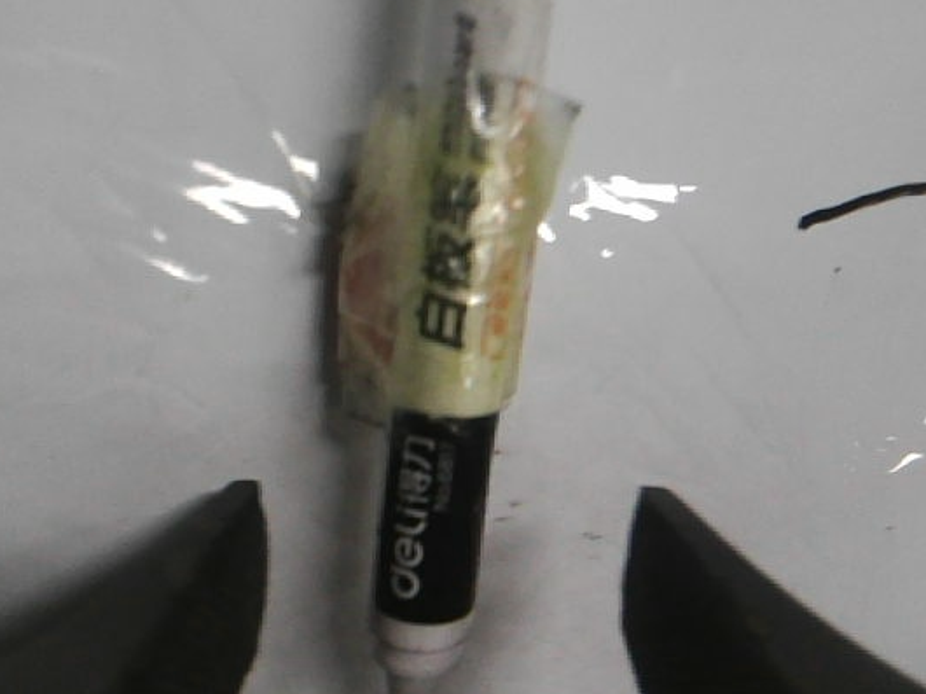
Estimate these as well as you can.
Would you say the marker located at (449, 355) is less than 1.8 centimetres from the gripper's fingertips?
no
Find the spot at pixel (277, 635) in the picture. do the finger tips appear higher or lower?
higher
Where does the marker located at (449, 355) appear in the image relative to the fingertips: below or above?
above
